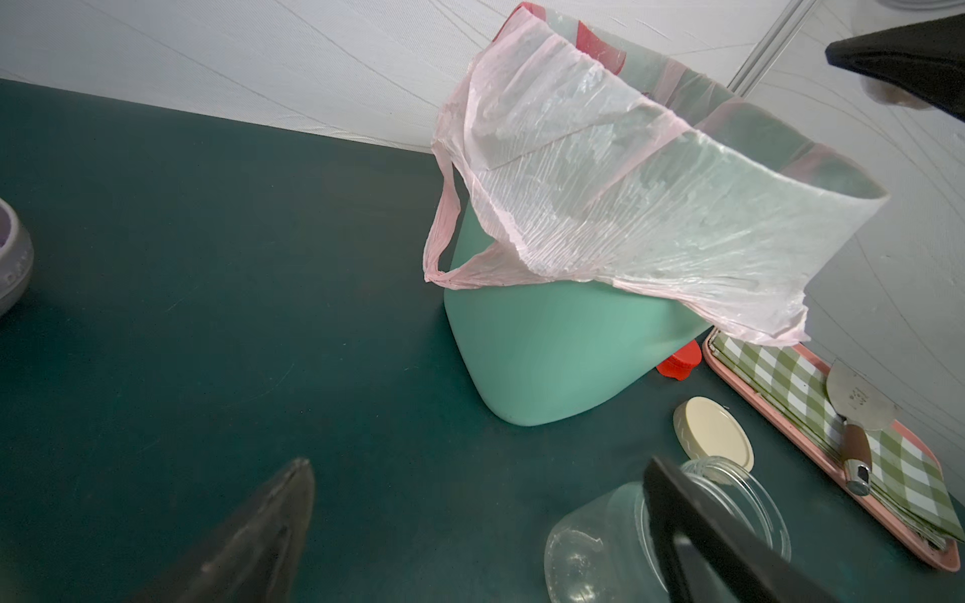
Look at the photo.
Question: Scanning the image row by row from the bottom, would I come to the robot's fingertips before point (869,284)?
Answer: Yes.

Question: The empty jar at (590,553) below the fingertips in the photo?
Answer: Yes.

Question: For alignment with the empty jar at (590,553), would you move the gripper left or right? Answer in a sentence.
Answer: The lateral correction needed for the empty jar at (590,553) is to the right.

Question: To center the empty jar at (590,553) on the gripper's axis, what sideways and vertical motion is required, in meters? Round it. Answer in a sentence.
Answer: It's 0.09 meters right and 0.20 meters down in the gripper's frame.

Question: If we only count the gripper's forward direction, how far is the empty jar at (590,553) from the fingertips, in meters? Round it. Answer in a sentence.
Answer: For the fingertips to be even with the empty jar at (590,553), the arm must advance 0.09 meters.

